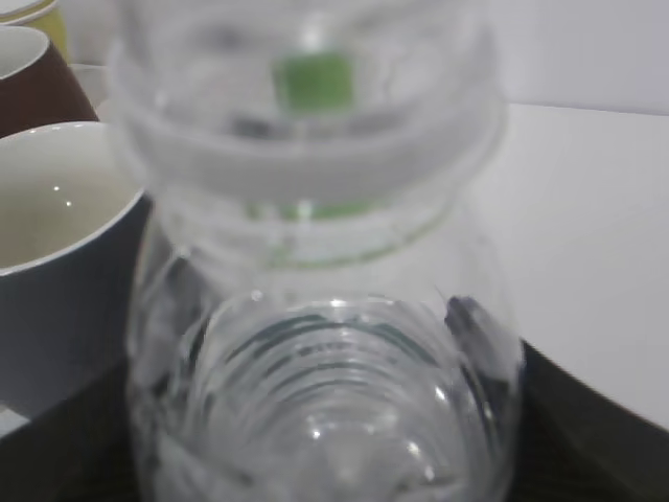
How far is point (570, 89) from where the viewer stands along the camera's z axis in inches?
11.60

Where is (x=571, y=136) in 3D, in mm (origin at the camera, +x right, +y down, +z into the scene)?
(110, -45, 242)

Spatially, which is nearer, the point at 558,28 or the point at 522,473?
the point at 522,473

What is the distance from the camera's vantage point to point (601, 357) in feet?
0.504

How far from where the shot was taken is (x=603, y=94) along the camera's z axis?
0.945ft

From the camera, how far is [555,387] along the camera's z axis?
81 millimetres

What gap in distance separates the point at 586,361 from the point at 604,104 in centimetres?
19.2

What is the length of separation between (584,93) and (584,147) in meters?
0.076

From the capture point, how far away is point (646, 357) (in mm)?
152

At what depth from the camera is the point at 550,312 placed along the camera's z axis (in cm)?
16.8

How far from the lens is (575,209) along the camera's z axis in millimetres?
203

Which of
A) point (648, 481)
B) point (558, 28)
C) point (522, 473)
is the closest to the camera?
point (648, 481)

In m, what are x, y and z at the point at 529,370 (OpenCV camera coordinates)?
(0.032, 0.023, 0.087)

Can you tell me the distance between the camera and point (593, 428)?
0.228 ft

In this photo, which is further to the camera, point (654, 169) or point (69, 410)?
point (654, 169)

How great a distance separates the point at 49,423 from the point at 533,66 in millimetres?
300

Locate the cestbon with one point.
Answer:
[325, 346]

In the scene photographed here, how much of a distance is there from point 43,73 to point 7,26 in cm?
5.9
